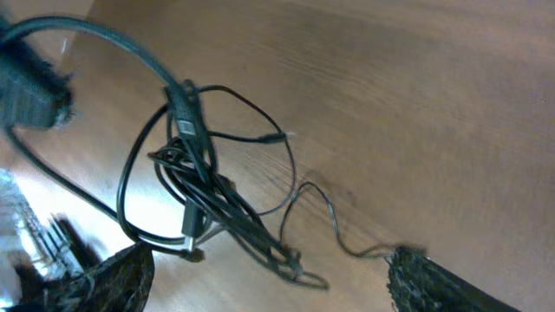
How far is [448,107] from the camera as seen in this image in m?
0.329

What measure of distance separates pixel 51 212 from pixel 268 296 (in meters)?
0.585

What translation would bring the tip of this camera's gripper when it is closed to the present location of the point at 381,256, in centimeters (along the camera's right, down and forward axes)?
(12.3, 8.2, 22.9)

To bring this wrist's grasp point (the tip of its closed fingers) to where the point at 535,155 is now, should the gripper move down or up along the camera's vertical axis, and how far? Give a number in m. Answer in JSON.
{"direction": "up", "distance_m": 0.034}

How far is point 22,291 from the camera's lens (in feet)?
1.306

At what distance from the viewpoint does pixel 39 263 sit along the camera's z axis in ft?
1.954

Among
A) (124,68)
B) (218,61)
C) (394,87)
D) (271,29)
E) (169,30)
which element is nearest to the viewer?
(394,87)

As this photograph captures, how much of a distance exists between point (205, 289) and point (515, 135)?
1.440 feet

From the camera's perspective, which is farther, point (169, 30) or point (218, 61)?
point (169, 30)

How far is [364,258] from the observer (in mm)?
331

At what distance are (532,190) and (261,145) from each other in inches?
12.65

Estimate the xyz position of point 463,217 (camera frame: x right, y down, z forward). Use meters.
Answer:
(0.201, 0.066, 0.298)

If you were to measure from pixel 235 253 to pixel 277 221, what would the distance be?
8.2 cm

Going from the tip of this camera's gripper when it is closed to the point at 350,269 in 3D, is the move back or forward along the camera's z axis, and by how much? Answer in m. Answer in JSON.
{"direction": "forward", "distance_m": 0.240}

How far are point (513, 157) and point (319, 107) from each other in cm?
22.8

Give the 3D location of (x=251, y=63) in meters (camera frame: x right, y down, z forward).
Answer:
(-0.041, -0.156, 0.481)

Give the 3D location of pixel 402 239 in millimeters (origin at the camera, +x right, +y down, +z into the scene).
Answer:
(145, 96, 318)

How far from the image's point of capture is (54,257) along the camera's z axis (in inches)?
22.26

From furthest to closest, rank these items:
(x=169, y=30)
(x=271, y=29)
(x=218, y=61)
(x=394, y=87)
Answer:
(x=169, y=30), (x=218, y=61), (x=271, y=29), (x=394, y=87)

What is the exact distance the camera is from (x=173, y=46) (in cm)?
58.8

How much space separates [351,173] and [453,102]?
14.4 cm

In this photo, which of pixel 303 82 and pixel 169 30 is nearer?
pixel 303 82

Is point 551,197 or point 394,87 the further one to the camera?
point 394,87

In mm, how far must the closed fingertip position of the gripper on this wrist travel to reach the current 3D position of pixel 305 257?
287

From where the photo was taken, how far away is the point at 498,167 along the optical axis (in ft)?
0.967

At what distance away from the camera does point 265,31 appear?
1.588ft

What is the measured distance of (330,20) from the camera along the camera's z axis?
1.412ft
